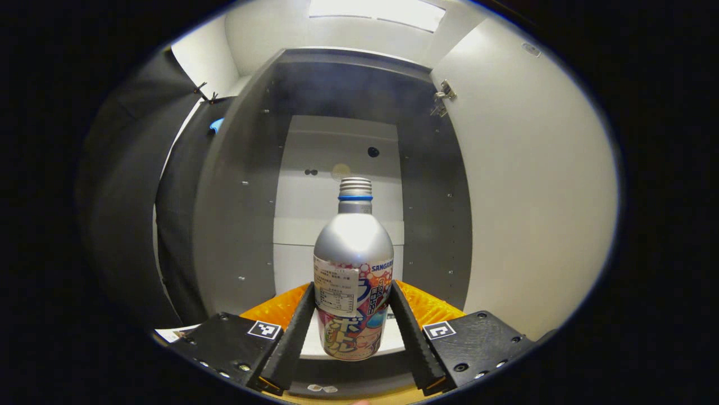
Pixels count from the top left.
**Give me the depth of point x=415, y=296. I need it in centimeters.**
10.8 centimeters

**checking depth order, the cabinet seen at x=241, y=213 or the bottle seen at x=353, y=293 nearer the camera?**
The bottle

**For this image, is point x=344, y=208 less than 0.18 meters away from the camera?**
Yes

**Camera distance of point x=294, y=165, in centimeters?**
44.8 centimeters

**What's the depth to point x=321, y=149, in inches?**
18.7 inches

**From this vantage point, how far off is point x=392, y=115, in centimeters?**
47.4 centimeters

